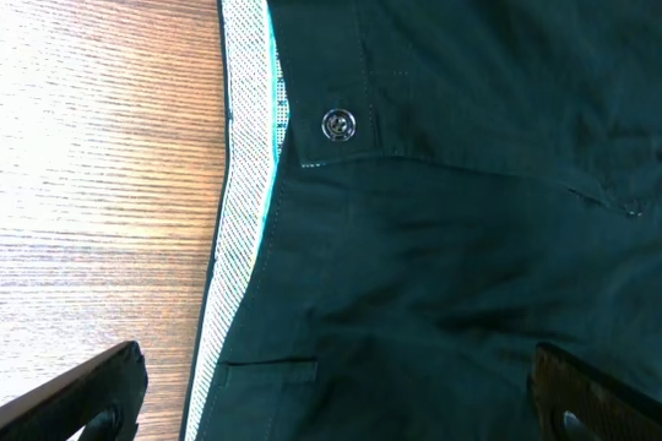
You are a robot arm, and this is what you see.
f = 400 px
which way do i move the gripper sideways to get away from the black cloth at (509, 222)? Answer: left
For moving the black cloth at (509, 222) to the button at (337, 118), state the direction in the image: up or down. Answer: up
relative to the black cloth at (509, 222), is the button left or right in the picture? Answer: left
